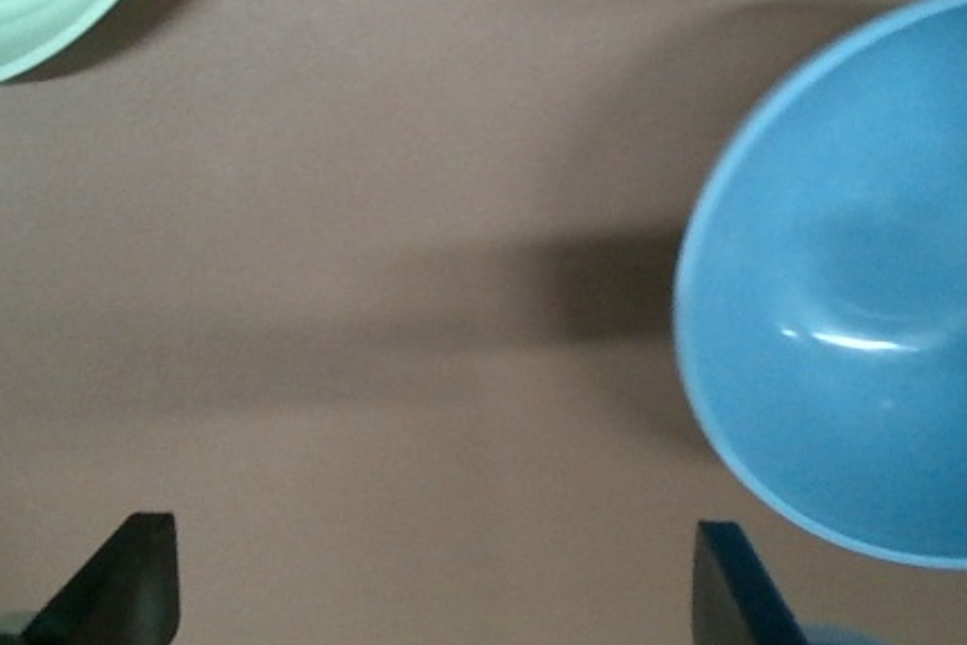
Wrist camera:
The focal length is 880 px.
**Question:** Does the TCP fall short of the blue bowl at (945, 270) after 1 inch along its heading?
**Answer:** yes

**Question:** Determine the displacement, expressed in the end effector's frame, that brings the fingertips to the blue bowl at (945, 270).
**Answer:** Move the gripper 132 millimeters to the right, 47 millimeters up and 74 millimeters forward.

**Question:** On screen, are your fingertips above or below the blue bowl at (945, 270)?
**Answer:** The fingertips appear below the blue bowl at (945, 270) in the image.

